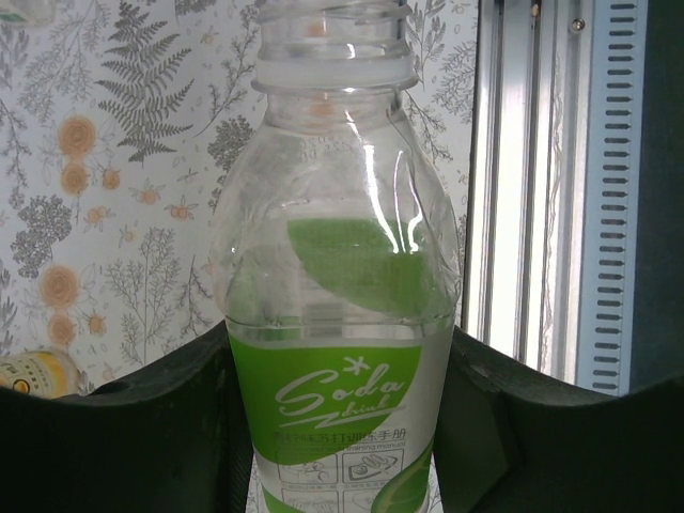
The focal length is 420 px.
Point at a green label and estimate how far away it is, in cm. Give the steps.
Location: (314, 400)
Opposite edges: (243, 400), (401, 407)
Size in the image = √((401 − 243)² + (407 − 400)²) = 158 px
True size ≈ 3.7 cm
Distance = focal length × true size ÷ size in the image = 420 × 3.7 ÷ 158 = 9.8 cm
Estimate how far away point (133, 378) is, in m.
0.077
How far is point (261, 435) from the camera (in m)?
0.102
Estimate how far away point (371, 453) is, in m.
0.100
